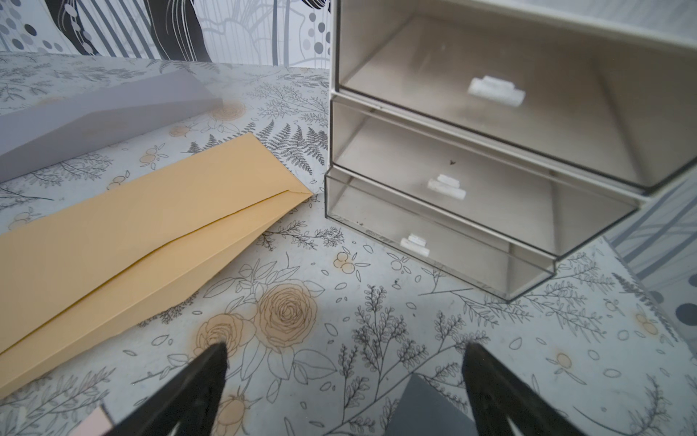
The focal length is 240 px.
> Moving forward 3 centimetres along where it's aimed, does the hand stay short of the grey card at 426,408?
no
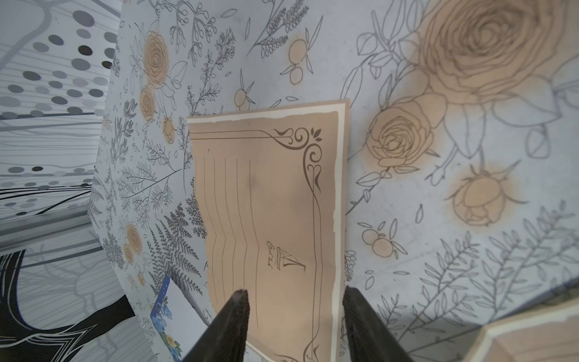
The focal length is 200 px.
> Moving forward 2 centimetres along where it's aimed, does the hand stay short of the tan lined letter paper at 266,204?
yes
